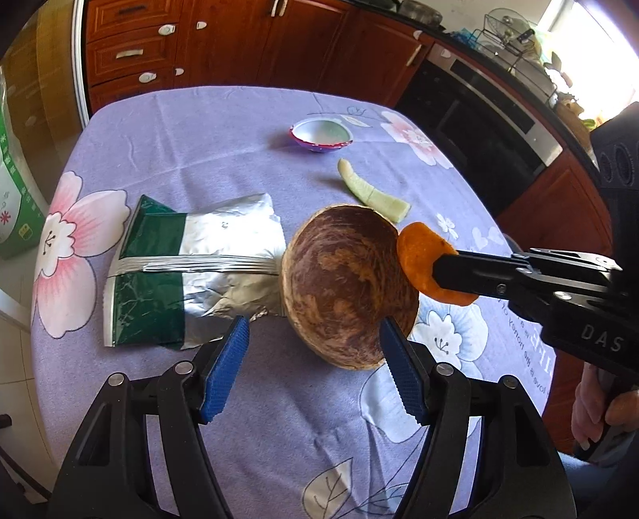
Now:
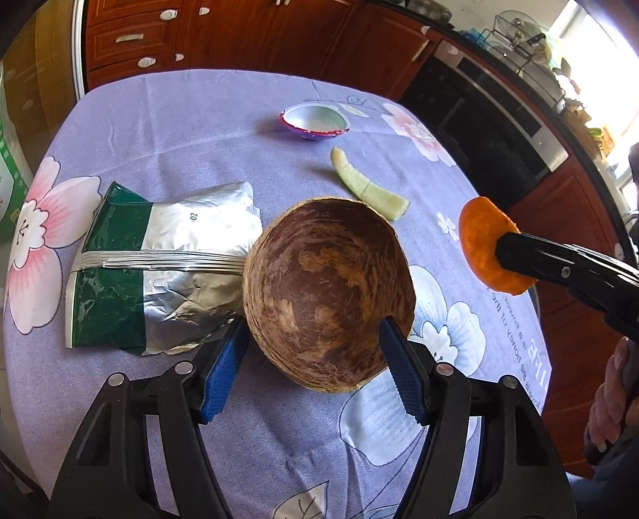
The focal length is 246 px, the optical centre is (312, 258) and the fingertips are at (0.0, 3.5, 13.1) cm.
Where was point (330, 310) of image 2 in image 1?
[347, 302]
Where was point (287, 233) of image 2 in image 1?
[308, 237]
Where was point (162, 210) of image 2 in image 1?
[196, 220]
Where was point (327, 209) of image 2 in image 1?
[340, 215]
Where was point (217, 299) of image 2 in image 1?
[248, 295]
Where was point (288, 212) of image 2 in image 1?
[311, 219]
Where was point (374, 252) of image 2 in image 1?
[380, 250]
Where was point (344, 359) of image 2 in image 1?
[363, 344]
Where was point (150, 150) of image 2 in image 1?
[172, 165]
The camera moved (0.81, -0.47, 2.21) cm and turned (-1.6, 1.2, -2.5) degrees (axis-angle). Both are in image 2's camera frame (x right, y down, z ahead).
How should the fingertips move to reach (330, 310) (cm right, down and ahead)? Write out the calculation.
In image 1: (347, 302)
Lens distortion: small
With the camera's turn undone = (347, 302) rotated by (1.6, -1.2, 2.5) degrees = (340, 296)
Disparity in y = 296 - 310 = -14 px
Pixels from centre = 296 - 258 = 38 px
Depth = (focal length · move down - pixels from centre · move ahead) / disparity = (246 · (-0.47) - 38 · 2.21) / (-14) = (-115.62 - 83.98) / (-14) = -199.6 / (-14) = 14.3 cm
Right of the camera = (x - centre x) · depth / focal length = (330 - 312) · 14.3 / 246 = 1.0 cm
Down from the camera = (y - centre y) · depth / focal length = (310 - 258) · 14.3 / 246 = 3.0 cm
From the fingertips = (right, down, depth) - fingertips = (1.0, 3.0, 14.3) - (0.0, 3.5, 13.1) = (1.0, -0.5, 1.2) cm
Would the fingertips close on that exact spot? maybe
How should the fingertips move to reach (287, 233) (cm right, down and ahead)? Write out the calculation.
In image 1: (308, 237)
Lens distortion: small
With the camera's turn undone = (308, 237) rotated by (1.6, -1.2, 2.5) degrees = (304, 230)
Disparity in x = 304 - 287 = 17 px
Pixels from centre = 304 - 312 = -8 px
Depth = (focal length · move right - pixels from centre · move ahead) / disparity = (246 · 0.81 - (-8) · 2.21) / 17 = (199.26 - (-17.68)) / 17 = 216.94 / 17 = 12.8 cm
Right of the camera = (x - centre x) · depth / focal length = (287 - 312) · 12.8 / 246 = -1.3 cm
Down from the camera = (y - centre y) · depth / focal length = (233 - 258) · 12.8 / 246 = -1.3 cm
From the fingertips = (right, down, depth) - fingertips = (-1.3, -1.3, 12.8) - (0.0, 3.5, 13.1) = (-1.3, -4.8, -0.3) cm
Would the fingertips close on that exact spot? no
